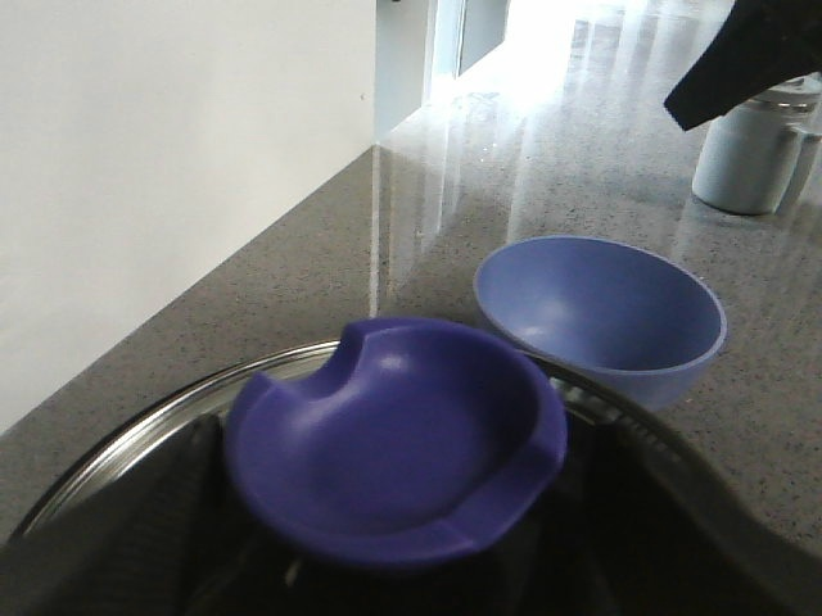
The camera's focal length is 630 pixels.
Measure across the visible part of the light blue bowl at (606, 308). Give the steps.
True size ≈ 15.3 cm
Edges: (491, 254), (710, 359)
Size in the image = √((710 - 491)² + (359 - 254)²) = 243 px
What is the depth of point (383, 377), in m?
0.13
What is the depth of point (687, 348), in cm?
38.9
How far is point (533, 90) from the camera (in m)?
1.00
